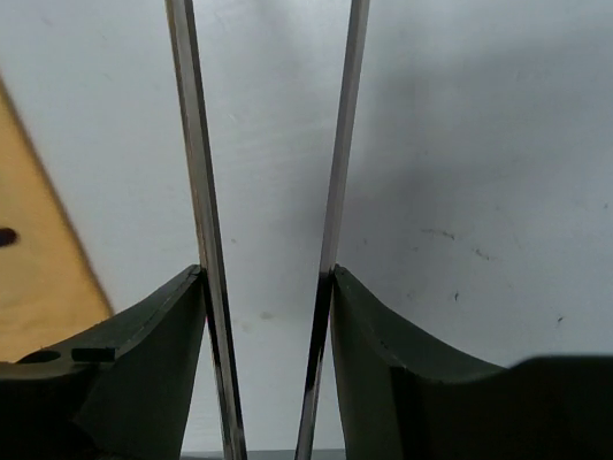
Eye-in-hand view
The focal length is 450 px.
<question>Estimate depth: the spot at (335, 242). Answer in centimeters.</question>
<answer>The estimated depth of the spot at (335, 242) from the camera is 22.1 cm.</answer>
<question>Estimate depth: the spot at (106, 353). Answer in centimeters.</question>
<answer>The estimated depth of the spot at (106, 353) from the camera is 7.6 cm.</answer>
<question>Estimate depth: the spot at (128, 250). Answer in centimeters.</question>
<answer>The estimated depth of the spot at (128, 250) from the camera is 24.6 cm.</answer>
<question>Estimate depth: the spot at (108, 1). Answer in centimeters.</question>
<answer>The estimated depth of the spot at (108, 1) from the camera is 19.1 cm.</answer>
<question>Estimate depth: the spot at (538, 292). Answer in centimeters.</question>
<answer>The estimated depth of the spot at (538, 292) from the camera is 22.2 cm.</answer>
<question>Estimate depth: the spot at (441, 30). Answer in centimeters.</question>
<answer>The estimated depth of the spot at (441, 30) from the camera is 17.9 cm.</answer>
